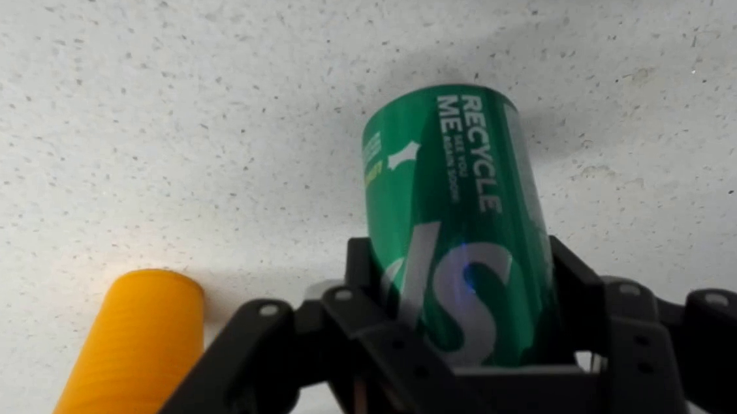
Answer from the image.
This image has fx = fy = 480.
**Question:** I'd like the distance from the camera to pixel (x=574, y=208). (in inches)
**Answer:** Depth: 11.5 in.

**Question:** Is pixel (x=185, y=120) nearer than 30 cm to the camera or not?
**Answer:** Yes

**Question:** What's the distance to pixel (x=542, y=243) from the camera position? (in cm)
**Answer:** I'd say 13.9 cm.

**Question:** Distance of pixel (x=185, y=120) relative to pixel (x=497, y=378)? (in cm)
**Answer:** My estimate is 17.9 cm.

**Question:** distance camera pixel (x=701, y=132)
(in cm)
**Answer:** Around 25.9 cm.

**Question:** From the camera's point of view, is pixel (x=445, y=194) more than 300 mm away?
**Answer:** No

